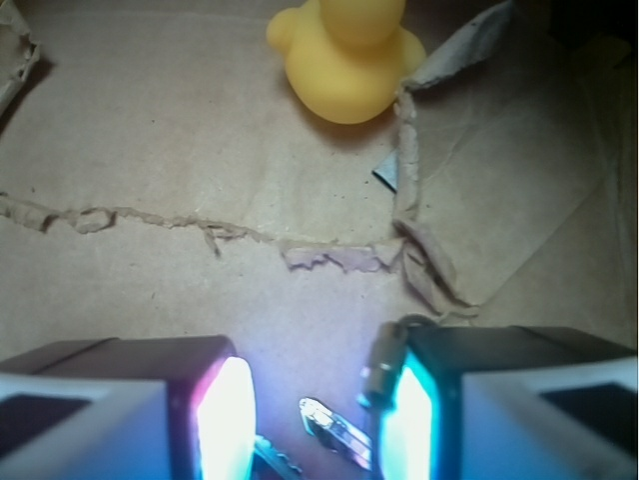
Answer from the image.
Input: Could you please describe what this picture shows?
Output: A yellow rubber duck sits on torn brown cardboard, with a gripper's two fingers and some small metallic objects at the bottom of the view.
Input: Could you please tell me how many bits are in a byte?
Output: Eight bits
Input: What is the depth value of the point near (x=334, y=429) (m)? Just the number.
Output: 0.063
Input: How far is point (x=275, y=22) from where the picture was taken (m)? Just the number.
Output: 0.071
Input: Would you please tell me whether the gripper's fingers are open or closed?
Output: The gripper's fingers are open.
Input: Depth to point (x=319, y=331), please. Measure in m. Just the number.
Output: 0.070
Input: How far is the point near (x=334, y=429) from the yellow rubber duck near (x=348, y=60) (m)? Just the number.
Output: 0.076
